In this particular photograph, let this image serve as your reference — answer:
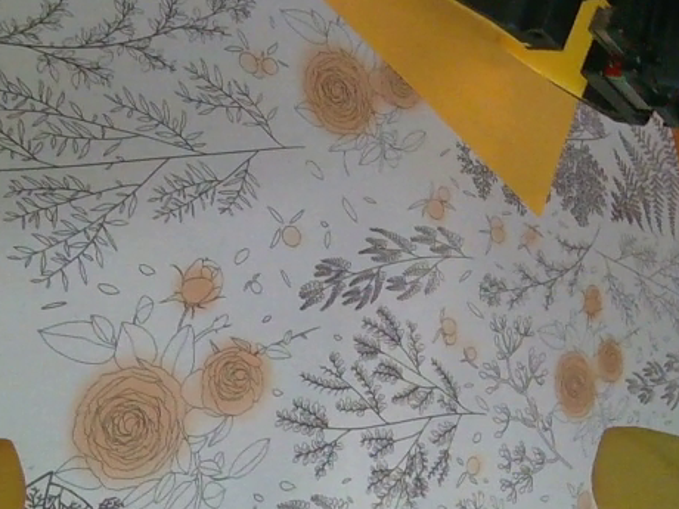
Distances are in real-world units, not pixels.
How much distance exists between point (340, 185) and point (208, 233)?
71 millimetres

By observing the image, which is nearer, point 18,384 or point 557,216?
point 18,384

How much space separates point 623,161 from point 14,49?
15.28 inches

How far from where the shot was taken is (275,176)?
247 mm

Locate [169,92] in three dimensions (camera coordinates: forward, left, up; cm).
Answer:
(22.3, 6.8, 6.4)

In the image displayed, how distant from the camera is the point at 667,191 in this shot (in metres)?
0.452

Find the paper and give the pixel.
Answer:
(439, 44)

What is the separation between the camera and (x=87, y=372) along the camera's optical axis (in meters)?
0.190

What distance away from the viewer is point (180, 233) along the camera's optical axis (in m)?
0.217

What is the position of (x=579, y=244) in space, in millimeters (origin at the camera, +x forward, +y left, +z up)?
(372, -150, 7)

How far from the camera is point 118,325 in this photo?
0.652ft

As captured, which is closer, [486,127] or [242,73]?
[242,73]

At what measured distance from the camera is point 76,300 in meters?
0.191

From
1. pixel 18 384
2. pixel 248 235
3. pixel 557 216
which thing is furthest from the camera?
pixel 557 216

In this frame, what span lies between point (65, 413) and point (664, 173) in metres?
0.447

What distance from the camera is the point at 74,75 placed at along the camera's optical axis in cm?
20.1

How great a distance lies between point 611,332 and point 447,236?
0.151 meters

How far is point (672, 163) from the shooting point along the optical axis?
0.463 metres
